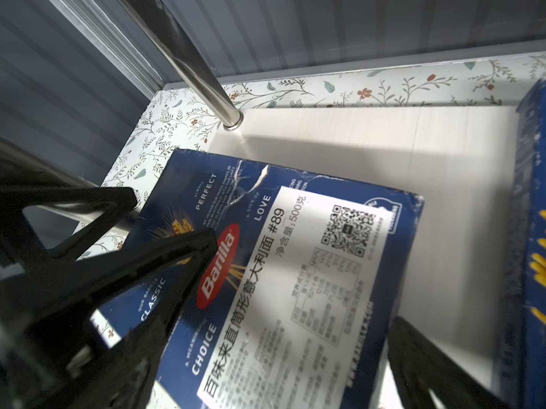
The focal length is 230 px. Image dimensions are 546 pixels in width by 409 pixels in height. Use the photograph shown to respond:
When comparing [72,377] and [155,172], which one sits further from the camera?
[155,172]

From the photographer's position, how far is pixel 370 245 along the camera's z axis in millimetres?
108

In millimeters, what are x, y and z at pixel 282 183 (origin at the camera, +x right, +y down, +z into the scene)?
(5, -13, 145)

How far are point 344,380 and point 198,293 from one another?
0.092 m

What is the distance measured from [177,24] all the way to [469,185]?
285 mm

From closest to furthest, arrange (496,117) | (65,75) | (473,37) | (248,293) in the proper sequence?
1. (248,293)
2. (496,117)
3. (473,37)
4. (65,75)

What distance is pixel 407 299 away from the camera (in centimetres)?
15.8

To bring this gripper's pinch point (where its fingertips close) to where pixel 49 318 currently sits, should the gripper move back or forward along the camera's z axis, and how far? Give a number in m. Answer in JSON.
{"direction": "back", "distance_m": 0.034}

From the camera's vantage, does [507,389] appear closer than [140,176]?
Yes

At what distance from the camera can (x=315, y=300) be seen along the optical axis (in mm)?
110

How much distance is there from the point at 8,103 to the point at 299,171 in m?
0.571

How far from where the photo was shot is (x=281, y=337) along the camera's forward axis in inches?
4.35

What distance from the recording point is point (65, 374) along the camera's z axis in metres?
0.065

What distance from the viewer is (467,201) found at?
6.52 inches

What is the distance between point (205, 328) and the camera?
13.1 centimetres

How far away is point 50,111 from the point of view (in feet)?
1.486

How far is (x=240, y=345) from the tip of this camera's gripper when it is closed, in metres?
0.034

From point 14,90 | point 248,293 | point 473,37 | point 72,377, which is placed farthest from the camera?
point 14,90

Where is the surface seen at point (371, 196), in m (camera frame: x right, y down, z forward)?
(0.050, -0.004, 0.118)

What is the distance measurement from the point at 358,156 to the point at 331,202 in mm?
109

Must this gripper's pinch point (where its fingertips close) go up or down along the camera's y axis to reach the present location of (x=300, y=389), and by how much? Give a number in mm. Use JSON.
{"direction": "down", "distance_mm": 26}

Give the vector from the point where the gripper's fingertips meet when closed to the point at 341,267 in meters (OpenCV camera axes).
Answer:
(0.033, -0.020, 0.014)

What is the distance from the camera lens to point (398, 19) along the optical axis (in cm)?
30.7

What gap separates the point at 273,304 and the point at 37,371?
8.4 cm

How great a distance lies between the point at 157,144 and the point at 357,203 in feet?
1.527

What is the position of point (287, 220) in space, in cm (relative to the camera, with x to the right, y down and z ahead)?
(0.8, 0.8, 13.2)

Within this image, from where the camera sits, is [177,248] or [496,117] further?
[496,117]
